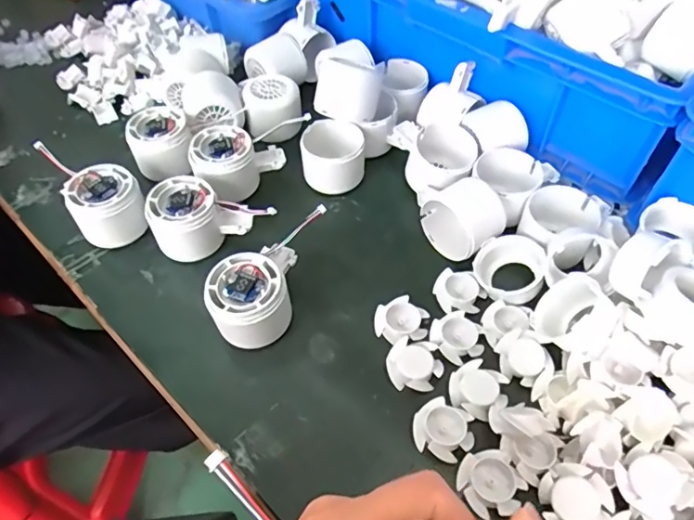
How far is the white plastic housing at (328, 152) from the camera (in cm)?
50.1
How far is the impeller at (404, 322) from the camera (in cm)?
41.3
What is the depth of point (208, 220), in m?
0.435
